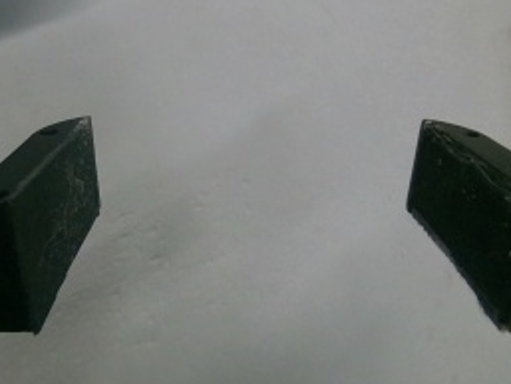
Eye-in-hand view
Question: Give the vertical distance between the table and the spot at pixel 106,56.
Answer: 0.0 centimeters

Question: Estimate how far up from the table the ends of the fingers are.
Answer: 4.7 centimeters

